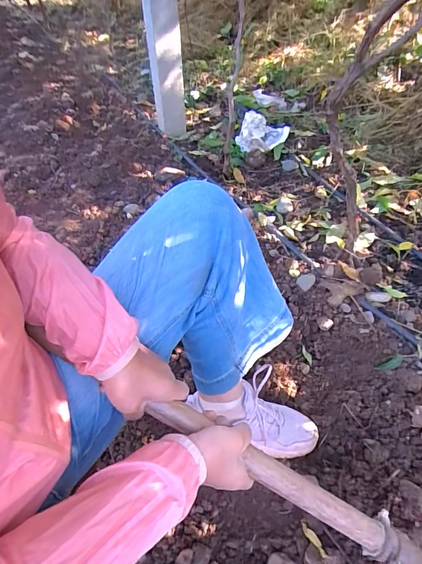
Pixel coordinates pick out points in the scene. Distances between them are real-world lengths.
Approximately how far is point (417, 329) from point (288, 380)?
0.37 m

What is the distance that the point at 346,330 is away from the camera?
862mm

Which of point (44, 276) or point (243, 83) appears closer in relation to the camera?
point (44, 276)

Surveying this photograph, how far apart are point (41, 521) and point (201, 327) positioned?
28.9 cm

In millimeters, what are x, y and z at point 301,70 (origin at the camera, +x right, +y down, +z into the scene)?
(435, -1018, 1718)

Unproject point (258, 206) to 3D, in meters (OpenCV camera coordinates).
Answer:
(0.163, -0.259, 1.225)

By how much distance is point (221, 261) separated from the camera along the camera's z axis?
463 mm

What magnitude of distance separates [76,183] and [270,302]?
989 millimetres

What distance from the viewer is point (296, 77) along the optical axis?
67.68 inches

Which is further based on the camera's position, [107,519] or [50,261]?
[50,261]

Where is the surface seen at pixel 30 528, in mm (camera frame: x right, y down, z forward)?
(-150, 204, 296)

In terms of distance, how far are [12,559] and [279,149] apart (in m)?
1.45

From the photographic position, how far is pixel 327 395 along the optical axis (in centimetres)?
76.8

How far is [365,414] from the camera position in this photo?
0.75m

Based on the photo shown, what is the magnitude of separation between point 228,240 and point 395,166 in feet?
3.86

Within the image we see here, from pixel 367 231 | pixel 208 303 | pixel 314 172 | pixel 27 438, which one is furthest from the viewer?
pixel 314 172

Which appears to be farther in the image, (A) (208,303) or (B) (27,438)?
(A) (208,303)

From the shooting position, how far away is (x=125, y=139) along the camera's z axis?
4.968ft

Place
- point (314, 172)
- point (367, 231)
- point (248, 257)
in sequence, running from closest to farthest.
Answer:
1. point (248, 257)
2. point (367, 231)
3. point (314, 172)

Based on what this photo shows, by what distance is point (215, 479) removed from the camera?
1.306 ft

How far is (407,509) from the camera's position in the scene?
0.56 m

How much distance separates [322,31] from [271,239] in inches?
50.24

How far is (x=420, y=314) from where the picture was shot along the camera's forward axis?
91.4 cm
